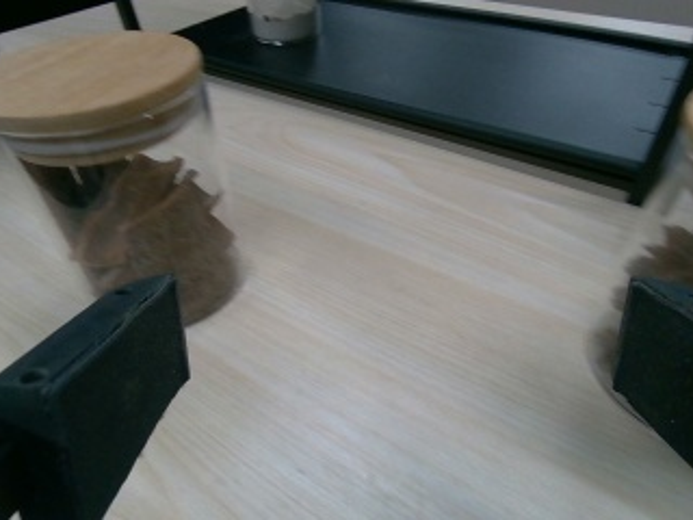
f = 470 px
Q: Figure out the depth difference between point column 419, row 362 and the closer point column 152, row 347
Round it.
A: 3 inches
Q: Please report the distance between the lens and point column 423, row 293.
A: 3 inches
B: 11 inches
C: 5 inches
D: 7 inches
A: D
Q: Along the viewing direction, how far away is point column 354, row 215?
A: 59 inches
B: 9 inches
C: 17 inches
D: 31 inches
A: B
Q: Depth estimate for point column 111, row 85, please.
A: 9 inches
B: 5 inches
A: B
